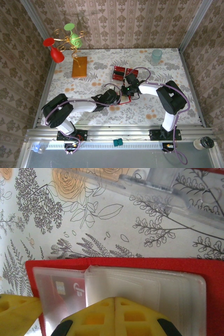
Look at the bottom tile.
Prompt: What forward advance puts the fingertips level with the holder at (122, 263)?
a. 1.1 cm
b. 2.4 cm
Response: a

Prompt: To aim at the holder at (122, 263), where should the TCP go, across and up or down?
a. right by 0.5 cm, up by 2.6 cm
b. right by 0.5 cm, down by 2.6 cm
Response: a

